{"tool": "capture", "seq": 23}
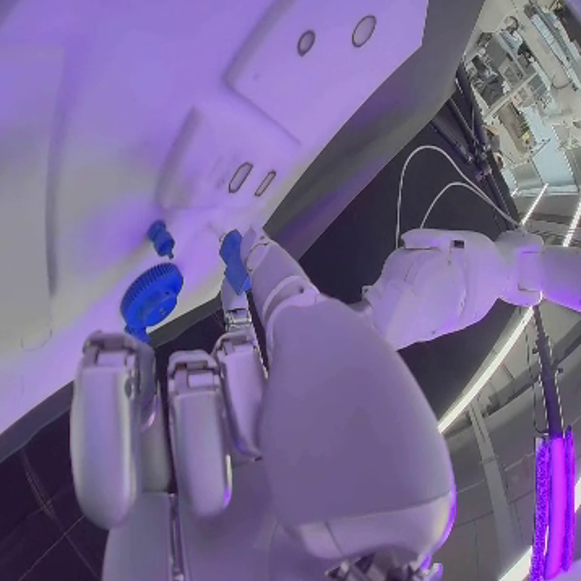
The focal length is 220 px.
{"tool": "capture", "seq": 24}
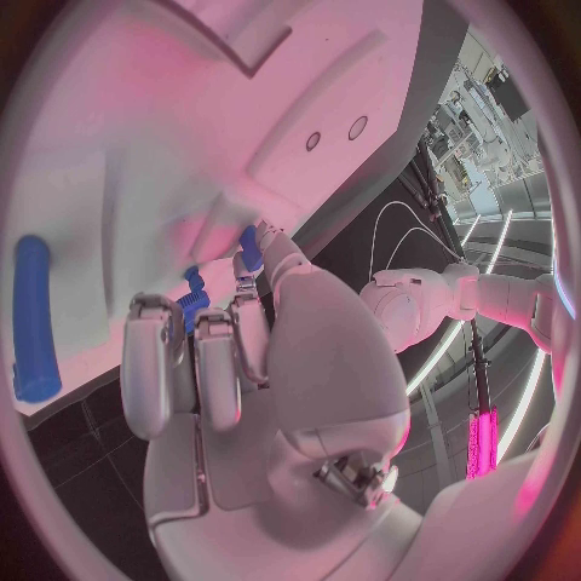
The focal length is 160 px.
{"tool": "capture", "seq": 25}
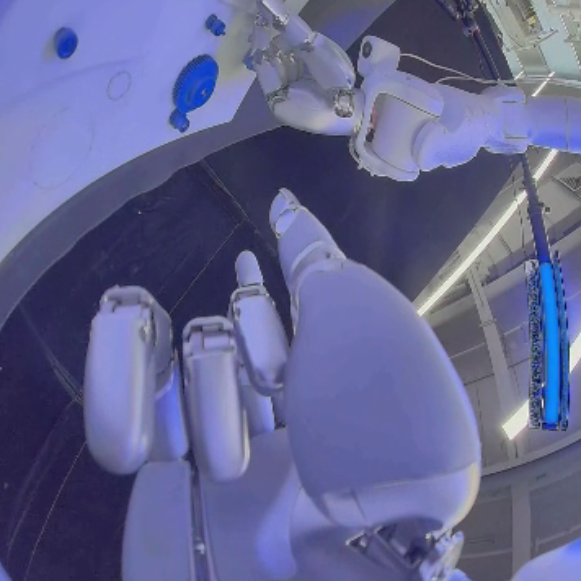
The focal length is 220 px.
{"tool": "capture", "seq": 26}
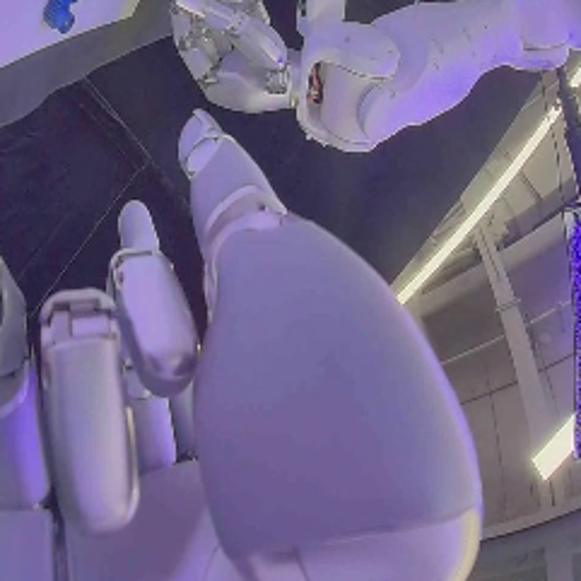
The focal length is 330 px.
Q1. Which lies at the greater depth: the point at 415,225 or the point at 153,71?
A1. The point at 415,225 is the farther one.

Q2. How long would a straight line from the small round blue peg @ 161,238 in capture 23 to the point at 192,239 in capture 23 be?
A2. Roughly 5.4 centimeters.

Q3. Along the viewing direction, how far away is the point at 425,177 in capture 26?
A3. 124.0 centimeters from the camera.

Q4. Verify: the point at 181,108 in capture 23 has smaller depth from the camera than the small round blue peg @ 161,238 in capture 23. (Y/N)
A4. Y

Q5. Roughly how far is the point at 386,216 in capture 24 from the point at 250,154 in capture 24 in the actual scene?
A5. About 66.7 centimeters.

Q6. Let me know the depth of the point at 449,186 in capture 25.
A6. It's roughly 97.4 centimeters from the lens.

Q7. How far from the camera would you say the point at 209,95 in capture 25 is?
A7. The point at 209,95 in capture 25 sits about 22.7 centimeters away.

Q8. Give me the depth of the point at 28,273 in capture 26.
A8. 63.0 centimeters or so.

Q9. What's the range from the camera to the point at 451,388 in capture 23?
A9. It's 99.5 centimeters away.

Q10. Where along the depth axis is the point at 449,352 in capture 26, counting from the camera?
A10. Roughly 282.4 centimeters from the viewpoint.

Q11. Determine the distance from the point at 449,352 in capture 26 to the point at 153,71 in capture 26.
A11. approx 290.2 centimeters

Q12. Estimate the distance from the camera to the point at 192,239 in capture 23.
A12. About 18.5 centimeters from the camera.

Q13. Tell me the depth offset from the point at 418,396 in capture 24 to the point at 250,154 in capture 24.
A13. Approximately -181.5 centimeters.

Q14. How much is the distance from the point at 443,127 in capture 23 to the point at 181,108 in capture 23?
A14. Roughly 71.3 centimeters.

